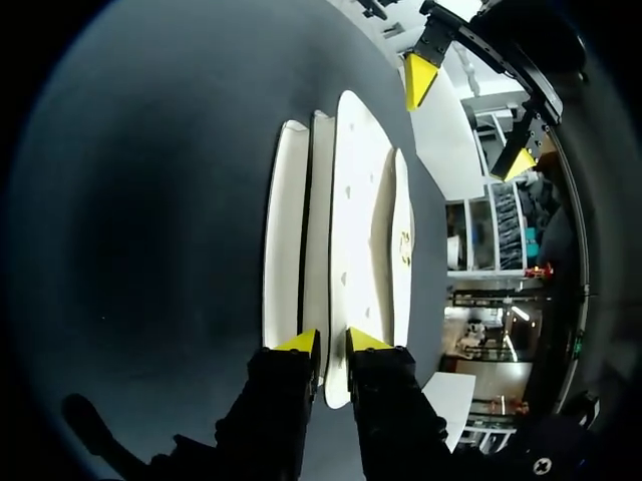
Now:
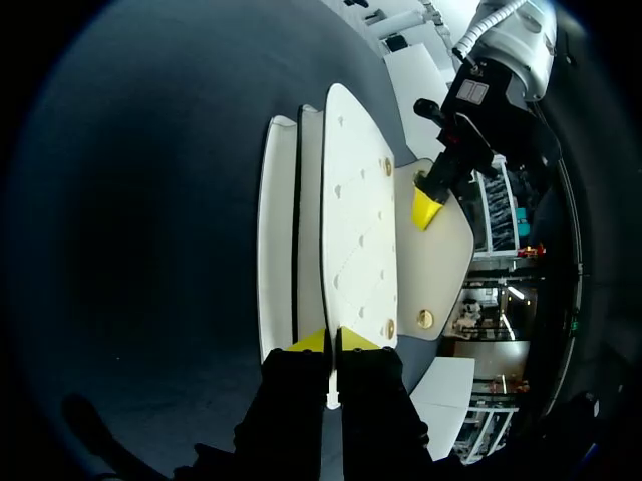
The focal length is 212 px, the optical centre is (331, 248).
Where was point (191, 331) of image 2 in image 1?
[180, 303]
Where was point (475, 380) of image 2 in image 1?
[475, 399]
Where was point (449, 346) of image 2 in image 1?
[451, 364]
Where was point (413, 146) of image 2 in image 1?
[423, 156]
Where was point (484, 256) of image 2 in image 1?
[491, 275]
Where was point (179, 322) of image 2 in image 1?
[169, 291]
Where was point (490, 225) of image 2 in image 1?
[498, 245]
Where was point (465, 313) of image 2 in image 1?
[469, 332]
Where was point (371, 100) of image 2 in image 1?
[383, 108]
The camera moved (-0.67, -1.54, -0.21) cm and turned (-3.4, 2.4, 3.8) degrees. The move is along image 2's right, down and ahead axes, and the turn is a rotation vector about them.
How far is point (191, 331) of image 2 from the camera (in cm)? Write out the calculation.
Match in image 1: (180, 303)
Lens distortion: too large to triangulate
Depth ~ 9.1 cm
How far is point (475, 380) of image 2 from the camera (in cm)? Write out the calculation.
Match in image 1: (475, 399)
Lens distortion: too large to triangulate
Depth ~ 195.4 cm
